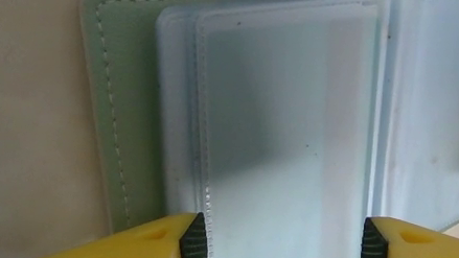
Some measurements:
- does the gripper's pointing line pass within 2 inches of the card holder at (x=320, y=112)
Return a boolean.
- True
- What's the remaining forward stroke to the card holder at (x=320, y=112) in inches?
- 1.2 inches.
